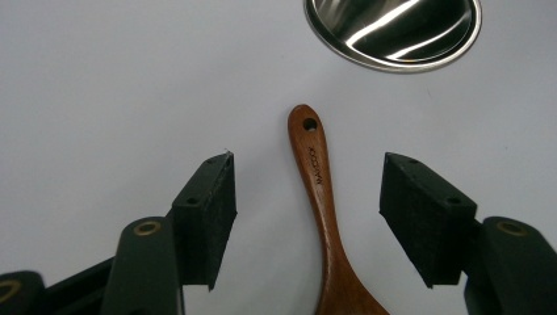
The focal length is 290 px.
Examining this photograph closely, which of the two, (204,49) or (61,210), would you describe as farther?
(204,49)

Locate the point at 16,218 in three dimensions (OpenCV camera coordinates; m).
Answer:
(-0.164, 0.038, 0.177)

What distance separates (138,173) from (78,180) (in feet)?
0.130

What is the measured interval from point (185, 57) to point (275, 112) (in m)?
0.086

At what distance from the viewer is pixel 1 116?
204 mm

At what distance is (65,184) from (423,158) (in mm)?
237

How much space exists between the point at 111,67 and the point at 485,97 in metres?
0.281

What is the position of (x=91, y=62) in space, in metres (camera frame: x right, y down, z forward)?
(-0.146, -0.074, 0.220)

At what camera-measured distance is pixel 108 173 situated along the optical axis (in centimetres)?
18.7

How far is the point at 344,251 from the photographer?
0.552 feet

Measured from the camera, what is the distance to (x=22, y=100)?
0.208 m

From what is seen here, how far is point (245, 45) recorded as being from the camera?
224 mm

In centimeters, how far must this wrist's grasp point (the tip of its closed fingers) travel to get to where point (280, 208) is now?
6.9

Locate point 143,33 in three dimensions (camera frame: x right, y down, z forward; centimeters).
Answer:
(-11.0, -10.1, 23.0)

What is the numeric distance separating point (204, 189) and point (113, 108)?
0.166 m

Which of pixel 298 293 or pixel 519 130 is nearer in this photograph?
pixel 298 293

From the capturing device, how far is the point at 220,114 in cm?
20.2

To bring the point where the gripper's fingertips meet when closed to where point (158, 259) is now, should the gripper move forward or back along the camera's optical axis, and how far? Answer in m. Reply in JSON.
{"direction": "back", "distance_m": 0.056}

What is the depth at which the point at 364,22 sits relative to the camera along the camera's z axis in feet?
0.729

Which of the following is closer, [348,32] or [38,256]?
[38,256]

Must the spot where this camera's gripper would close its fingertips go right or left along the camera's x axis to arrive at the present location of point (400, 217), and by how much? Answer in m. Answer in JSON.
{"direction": "right", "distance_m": 0.029}

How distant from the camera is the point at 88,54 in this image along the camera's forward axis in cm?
22.3

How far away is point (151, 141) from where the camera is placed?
0.195m

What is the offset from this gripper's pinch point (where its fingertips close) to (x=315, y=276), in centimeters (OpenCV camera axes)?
(1.2, 6.1, 5.0)

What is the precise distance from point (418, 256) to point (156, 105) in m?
0.190

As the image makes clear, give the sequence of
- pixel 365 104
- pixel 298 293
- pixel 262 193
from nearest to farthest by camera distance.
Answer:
pixel 298 293
pixel 262 193
pixel 365 104

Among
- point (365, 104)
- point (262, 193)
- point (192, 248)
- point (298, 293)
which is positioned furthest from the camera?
point (365, 104)
